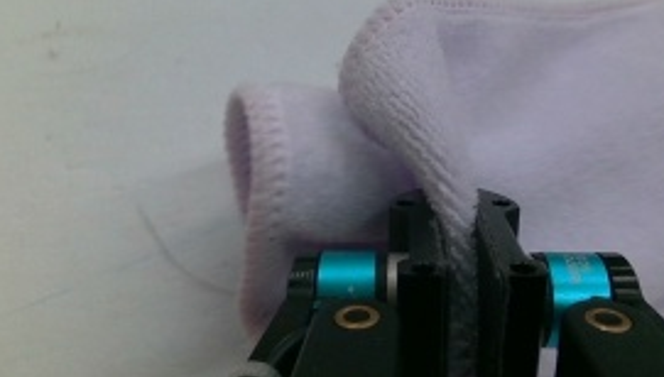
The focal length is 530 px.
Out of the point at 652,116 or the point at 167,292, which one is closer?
the point at 167,292

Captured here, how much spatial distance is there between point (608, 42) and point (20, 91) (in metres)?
0.17

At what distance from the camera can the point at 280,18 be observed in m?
0.18

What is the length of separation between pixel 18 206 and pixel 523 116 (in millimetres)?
121

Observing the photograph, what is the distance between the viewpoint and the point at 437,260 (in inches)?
3.05

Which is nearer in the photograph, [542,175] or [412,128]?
[412,128]

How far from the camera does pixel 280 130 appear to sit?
0.311 ft

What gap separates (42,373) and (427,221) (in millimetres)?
81

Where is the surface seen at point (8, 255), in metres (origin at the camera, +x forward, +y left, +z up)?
(0.123, 0.069, -0.015)

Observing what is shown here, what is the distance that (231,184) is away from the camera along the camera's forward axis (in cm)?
13.9

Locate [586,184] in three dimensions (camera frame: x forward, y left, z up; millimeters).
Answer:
(123, -62, 1)

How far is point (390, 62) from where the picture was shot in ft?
0.33

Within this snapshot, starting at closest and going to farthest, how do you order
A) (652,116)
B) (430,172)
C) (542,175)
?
(430,172) → (542,175) → (652,116)

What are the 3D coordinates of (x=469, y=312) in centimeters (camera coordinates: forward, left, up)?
(8.6, -2.3, -2.1)

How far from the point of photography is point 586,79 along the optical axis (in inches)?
5.80

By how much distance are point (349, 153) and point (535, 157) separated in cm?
5.0

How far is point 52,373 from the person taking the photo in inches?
4.31

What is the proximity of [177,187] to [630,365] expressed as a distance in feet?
0.36

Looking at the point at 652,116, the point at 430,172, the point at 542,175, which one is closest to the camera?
the point at 430,172

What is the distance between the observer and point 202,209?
0.13m

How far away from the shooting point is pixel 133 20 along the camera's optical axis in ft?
0.56

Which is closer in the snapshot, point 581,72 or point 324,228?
point 324,228
